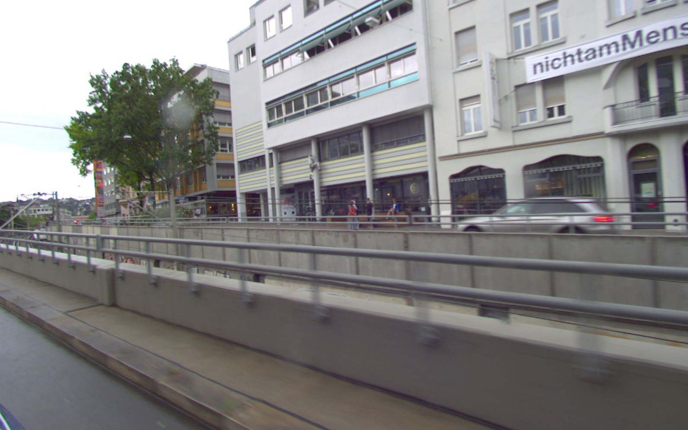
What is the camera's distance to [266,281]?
17195 mm

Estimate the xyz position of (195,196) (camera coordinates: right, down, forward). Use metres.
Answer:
(-19.69, -2.38, 57.02)

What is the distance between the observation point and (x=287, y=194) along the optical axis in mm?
39359

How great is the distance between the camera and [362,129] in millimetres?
27367

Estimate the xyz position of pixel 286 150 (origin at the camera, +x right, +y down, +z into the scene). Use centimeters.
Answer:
(-450, -496, 3371)

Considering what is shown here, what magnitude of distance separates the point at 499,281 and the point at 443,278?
5.13ft

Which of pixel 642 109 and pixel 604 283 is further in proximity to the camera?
pixel 642 109

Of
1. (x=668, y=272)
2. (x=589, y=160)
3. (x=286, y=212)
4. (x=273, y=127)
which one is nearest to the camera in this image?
(x=668, y=272)

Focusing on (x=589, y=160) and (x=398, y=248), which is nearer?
(x=398, y=248)

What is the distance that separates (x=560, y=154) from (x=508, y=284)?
38.2 ft

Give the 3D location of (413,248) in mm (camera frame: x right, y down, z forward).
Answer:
(2001, 945, 12437)

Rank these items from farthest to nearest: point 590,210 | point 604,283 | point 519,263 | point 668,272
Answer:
point 590,210, point 519,263, point 604,283, point 668,272

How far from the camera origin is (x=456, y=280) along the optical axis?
38.1 feet

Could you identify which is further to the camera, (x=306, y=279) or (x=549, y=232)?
(x=306, y=279)

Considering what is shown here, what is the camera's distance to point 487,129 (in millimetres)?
21726

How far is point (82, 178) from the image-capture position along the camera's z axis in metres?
56.0

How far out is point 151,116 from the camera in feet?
147

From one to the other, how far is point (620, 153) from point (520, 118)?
4690 millimetres

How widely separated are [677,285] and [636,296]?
0.74 metres

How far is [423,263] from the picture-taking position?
1222cm

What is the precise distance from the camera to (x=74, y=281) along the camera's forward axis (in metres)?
7.46

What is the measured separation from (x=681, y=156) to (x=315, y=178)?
20709mm

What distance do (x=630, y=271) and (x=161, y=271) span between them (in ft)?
71.7
